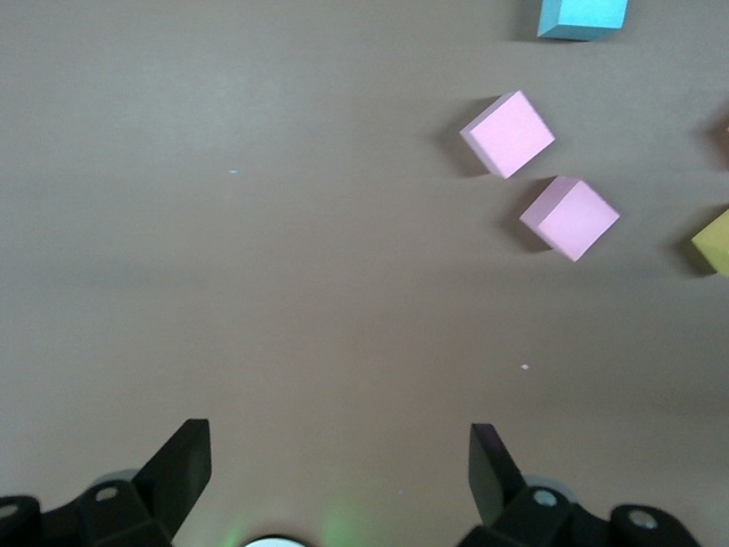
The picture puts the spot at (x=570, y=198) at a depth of 17.8 inches.
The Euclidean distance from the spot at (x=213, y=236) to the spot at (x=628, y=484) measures 26.2 inches.
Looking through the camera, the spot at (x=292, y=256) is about 21.2 inches away.
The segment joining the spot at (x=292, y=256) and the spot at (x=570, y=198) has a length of 12.5 inches.
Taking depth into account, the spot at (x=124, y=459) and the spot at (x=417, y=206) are 21.8 inches apart.
